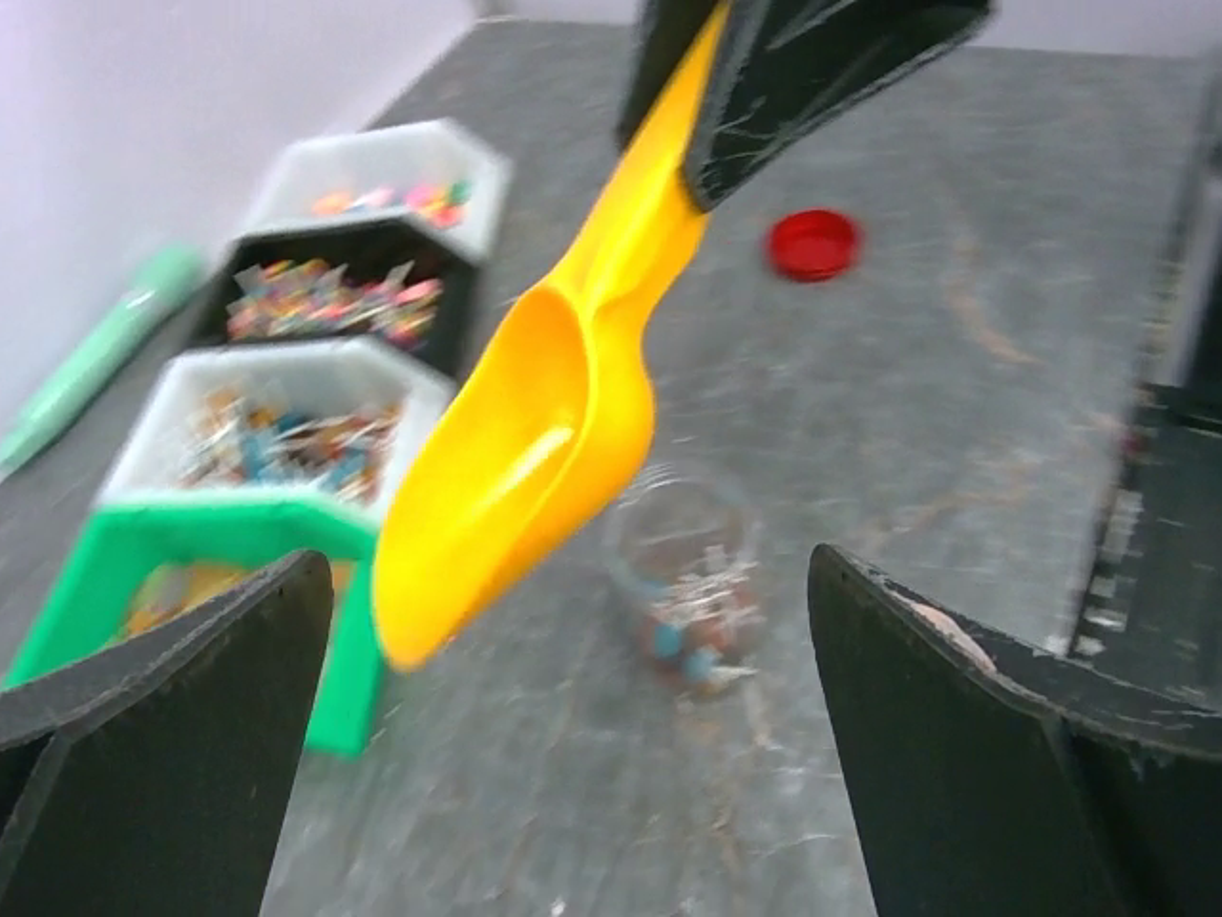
the small red lid seen at column 812, row 245 breadth - 7 cm
depth of the small red lid seen at column 812, row 245 - 58 cm
